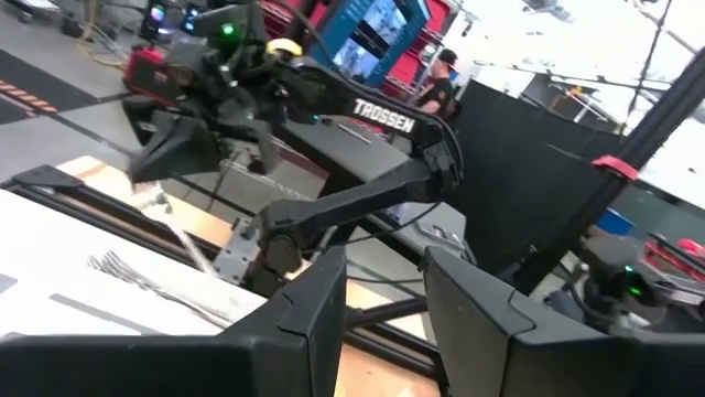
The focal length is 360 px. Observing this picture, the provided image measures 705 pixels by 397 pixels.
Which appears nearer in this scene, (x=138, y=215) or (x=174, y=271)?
(x=174, y=271)

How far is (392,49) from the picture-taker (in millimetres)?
1308

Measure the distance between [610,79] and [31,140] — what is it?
191.37 inches

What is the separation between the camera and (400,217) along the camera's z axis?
974mm

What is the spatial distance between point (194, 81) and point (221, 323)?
30.7 cm

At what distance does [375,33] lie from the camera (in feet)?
3.612

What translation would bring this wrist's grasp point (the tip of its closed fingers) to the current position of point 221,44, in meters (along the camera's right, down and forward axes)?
(-0.153, -0.187, 0.270)

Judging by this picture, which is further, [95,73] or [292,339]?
[95,73]

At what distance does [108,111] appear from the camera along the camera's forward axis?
2.481m

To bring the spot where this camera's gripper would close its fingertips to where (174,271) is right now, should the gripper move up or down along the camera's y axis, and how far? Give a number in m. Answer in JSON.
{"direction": "down", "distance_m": 0.074}

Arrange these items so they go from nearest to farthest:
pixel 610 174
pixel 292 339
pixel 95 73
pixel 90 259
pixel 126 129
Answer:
1. pixel 292 339
2. pixel 90 259
3. pixel 610 174
4. pixel 126 129
5. pixel 95 73

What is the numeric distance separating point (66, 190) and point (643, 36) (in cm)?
464.0

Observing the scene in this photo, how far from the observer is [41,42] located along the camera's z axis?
283.0cm

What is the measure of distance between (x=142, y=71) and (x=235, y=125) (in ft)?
10.382

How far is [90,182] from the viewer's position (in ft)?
1.916

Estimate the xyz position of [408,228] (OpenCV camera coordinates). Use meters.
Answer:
(0.145, 0.073, 0.983)

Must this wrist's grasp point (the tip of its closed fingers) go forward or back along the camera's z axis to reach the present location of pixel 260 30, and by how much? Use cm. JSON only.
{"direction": "forward", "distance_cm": 28.6}

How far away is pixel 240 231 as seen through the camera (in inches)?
26.25

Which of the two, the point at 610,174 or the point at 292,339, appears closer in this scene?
the point at 292,339

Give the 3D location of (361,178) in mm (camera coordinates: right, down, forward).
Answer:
(17, -63, 949)

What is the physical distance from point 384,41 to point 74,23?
352.2 centimetres

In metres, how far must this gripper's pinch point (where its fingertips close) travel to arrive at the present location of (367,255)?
0.786

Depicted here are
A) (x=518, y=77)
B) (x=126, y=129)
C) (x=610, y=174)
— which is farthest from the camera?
(x=518, y=77)

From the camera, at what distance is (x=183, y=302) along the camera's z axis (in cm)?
46.4

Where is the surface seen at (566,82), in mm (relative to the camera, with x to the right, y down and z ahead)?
(2369, -1343, 3969)

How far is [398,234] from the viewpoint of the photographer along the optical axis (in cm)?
94.2

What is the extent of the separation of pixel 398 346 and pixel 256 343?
65.0 centimetres
